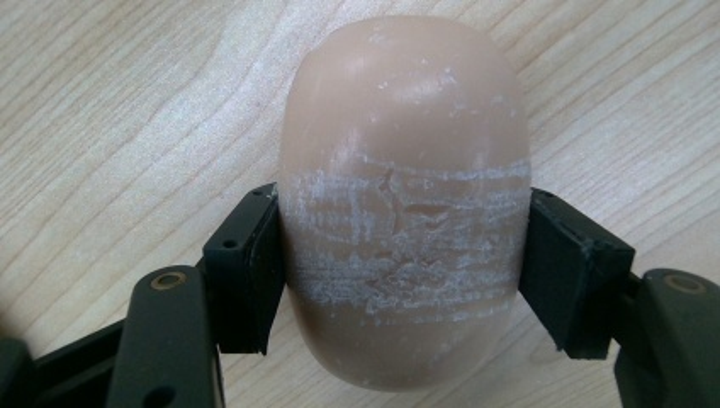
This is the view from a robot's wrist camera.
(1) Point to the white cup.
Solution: Not found
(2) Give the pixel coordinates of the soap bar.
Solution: (x=405, y=204)
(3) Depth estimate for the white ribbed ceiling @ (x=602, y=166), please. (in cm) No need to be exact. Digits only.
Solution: No white ribbed ceiling in this image
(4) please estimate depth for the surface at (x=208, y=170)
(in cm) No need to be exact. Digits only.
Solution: 10
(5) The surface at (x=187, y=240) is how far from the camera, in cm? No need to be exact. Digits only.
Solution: 11
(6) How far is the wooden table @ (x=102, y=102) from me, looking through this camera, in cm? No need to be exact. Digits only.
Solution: 10
